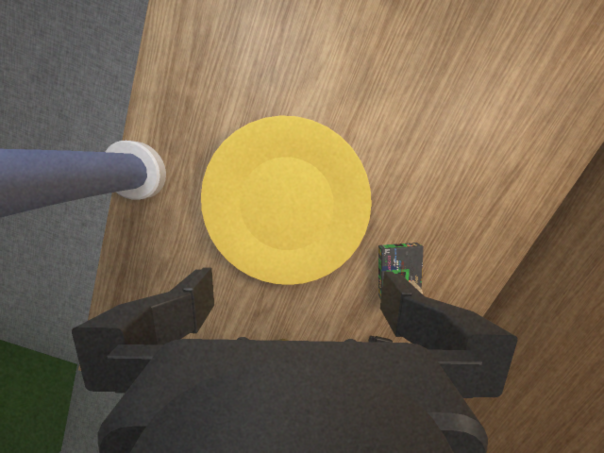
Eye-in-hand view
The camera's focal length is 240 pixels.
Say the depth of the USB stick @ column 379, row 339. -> 0.450 metres.
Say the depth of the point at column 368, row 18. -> 0.329 metres.
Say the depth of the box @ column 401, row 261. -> 0.395 metres.
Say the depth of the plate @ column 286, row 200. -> 0.392 metres.
